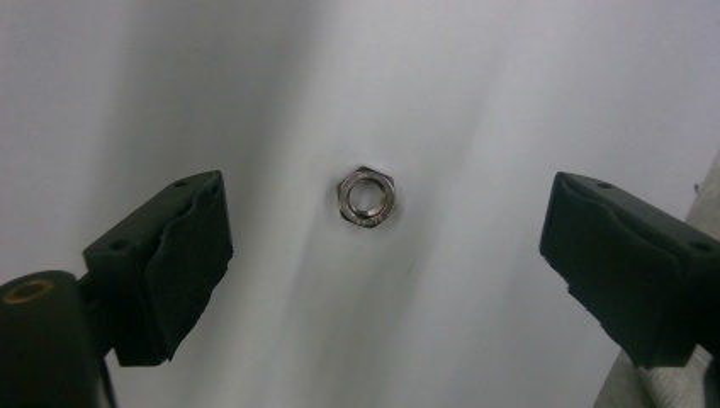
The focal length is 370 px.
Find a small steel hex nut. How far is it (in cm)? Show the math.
Position in the image: (369, 218)
Opposite edges: (365, 167), (365, 226)
Apparent size = 226 - 167 = 59 px
Real size ≈ 2.2 cm
Distance from the camera = focal length * real size / apparent size = 370 * 2.2 / 59 = 13.8 cm
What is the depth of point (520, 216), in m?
0.153
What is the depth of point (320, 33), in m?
0.139
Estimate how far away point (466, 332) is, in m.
0.160
